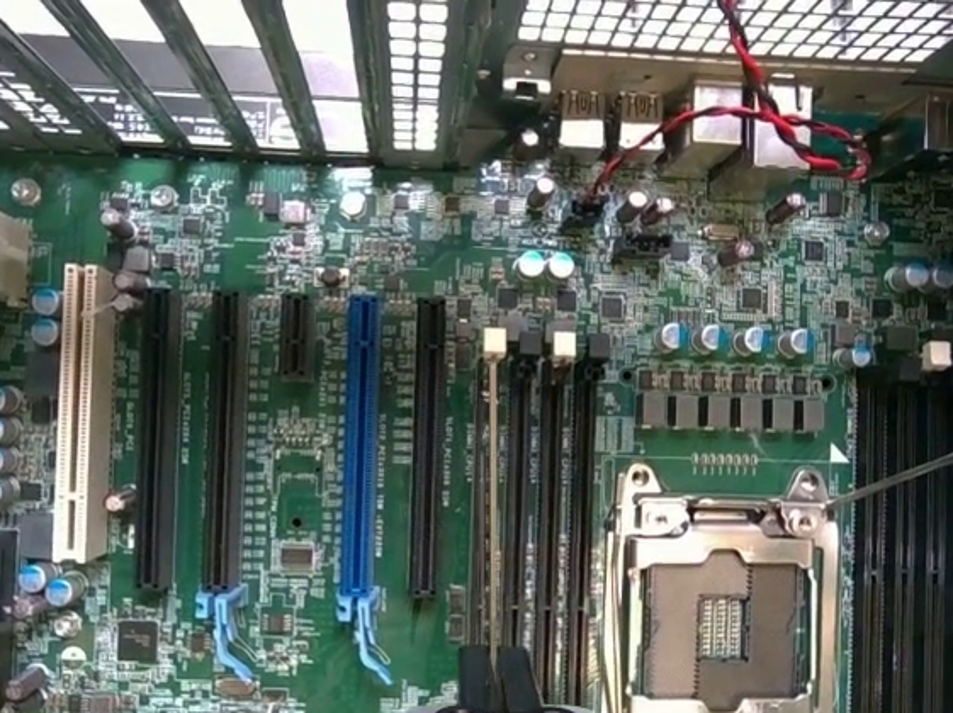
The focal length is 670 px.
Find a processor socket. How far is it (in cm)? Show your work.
Position in the image: (722, 610)
Edge pixels: (603, 610), (837, 617)
Apparent size = sqrt((837 - 603)^2 + (617 - 610)^2) = 234 px
Physical size: about 7.9 cm
Distance from the camera = focal length * physical size / apparent size = 670 * 7.9 / 234 = 22.6 cm
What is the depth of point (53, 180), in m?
0.207
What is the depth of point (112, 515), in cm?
20.6
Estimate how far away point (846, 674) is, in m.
0.218
